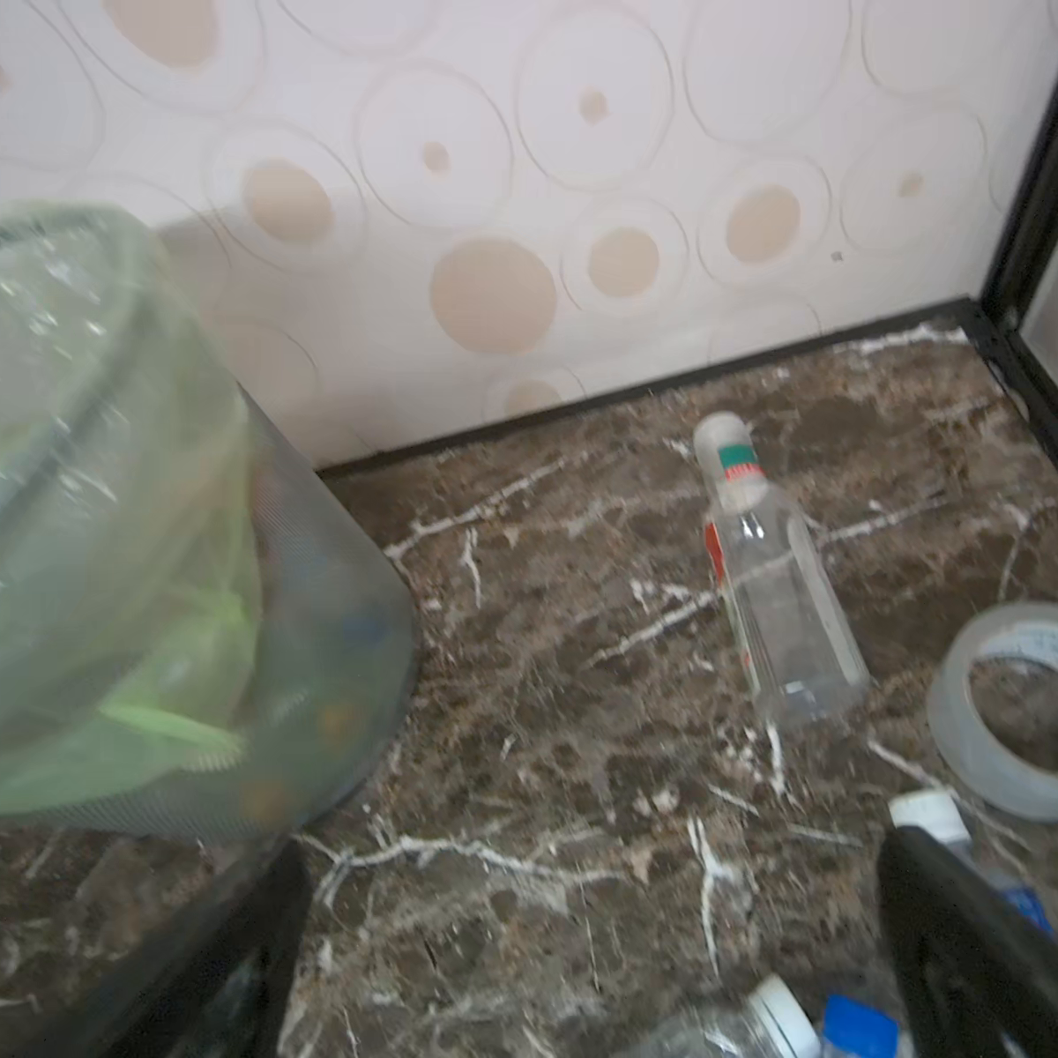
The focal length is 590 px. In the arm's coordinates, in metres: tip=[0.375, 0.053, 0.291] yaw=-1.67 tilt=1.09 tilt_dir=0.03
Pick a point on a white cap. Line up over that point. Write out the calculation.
White cap: at (937, 806)
Spot straight below the gripper: (711, 931)
Offset right in the picture ≈ 0.116 m
Offset up in the picture ≈ 0.045 m
Picture right, in the arm's axes = (cos(yaw), sin(yaw)) = (cos(-1.67), sin(-1.67)) = (-0.099, -0.995)
Picture up, in the arm's axes = (-sin(yaw), cos(yaw)) = (0.995, -0.099)
Move = offset right × picture right + offset up × picture up = 0.116 × (-0.099, -0.995) + 0.045 × (0.995, -0.099) = (0.033, -0.120) m
Target = tip + move = (0.375, 0.053) + (0.033, -0.120) = (0.408, -0.067) m
Distance to move = √(0.033² + (-0.120)²) = 0.124 m
Lined up before moving (within 0.02 m)? 0.124 ≥ 0.02, so no
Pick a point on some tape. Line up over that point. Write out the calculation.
Tape: at (1054, 637)
Spot straight below the gripper: (711, 931)
Offset right in the picture ≈ 0.202 m
Offset up in the picture ≈ 0.122 m
Picture right, in the arm's axes = (cos(yaw), sin(yaw)) = (cos(-1.67), sin(-1.67)) = (-0.099, -0.995)
Picture up, in the arm's axes = (-sin(yaw), cos(yaw)) = (0.995, -0.099)
Move = offset right × picture right + offset up × picture up = 0.202 × (-0.099, -0.995) + 0.122 × (0.995, -0.099) = (0.101, -0.213) m
Target = tip + move = (0.375, 0.053) + (0.101, -0.213) = (0.476, -0.160) m
Distance to move = √(0.101² + (-0.213)²) = 0.236 m
Lined up before moving (within 0.02 m)? 0.236 ≥ 0.02, so no
